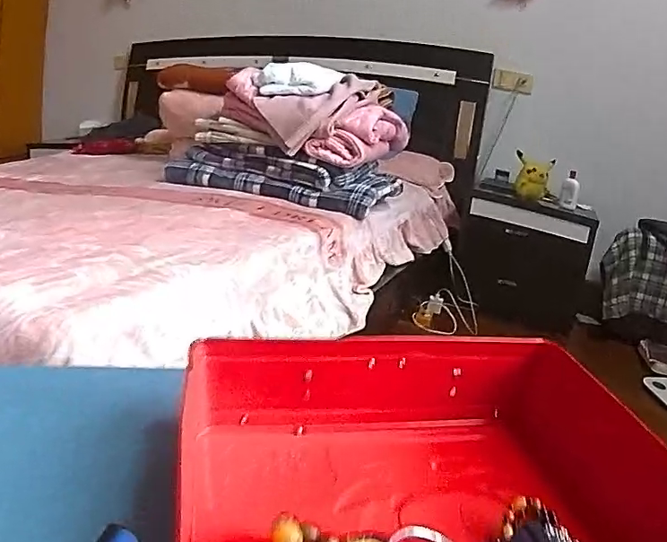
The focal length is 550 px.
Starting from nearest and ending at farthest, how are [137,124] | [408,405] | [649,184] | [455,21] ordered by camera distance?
[408,405] → [649,184] → [455,21] → [137,124]

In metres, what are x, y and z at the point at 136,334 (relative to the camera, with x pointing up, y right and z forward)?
(-0.074, -0.253, 0.676)

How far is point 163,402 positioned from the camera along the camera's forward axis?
0.370 m

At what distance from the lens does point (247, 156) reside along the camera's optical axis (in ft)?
4.743

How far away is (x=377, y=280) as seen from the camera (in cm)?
148.8

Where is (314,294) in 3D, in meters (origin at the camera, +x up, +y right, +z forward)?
(-0.049, -0.040, 1.150)

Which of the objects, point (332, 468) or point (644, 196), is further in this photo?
point (644, 196)

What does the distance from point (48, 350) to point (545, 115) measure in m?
2.185

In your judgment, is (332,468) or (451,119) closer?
(332,468)

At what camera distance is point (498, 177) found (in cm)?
227.3

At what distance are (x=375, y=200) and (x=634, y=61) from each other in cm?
150.6

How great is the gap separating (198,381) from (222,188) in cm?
120.5

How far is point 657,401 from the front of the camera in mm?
1556

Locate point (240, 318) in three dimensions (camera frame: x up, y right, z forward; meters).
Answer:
(-0.076, -0.153, 0.901)

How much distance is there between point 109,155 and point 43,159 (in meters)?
0.301

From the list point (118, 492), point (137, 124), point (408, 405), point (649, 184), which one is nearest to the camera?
point (118, 492)

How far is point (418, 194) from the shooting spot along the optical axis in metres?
1.914

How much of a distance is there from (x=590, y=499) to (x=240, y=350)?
23.5cm

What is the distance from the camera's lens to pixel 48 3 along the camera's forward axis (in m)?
3.081

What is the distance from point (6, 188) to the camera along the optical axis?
1.423 metres

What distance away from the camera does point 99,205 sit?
1.181 meters

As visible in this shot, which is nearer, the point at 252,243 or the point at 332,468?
the point at 332,468

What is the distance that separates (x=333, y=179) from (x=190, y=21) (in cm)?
195.2
